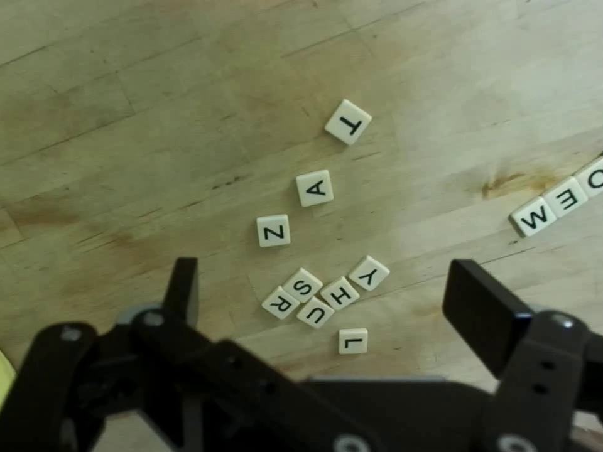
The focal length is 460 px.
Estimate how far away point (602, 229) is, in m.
0.276
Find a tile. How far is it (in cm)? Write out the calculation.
Pixel: (348, 121)
Endpoints: (337, 137), (358, 107)
Size in the image = √((358 - 337)² + (137 - 107)²) = 37 px
True size ≈ 1.9 cm
Distance from the camera = focal length × true size / size in the image = 460 × 1.9 / 37 = 23.6 cm
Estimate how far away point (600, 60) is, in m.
0.235
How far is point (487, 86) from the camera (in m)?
0.242
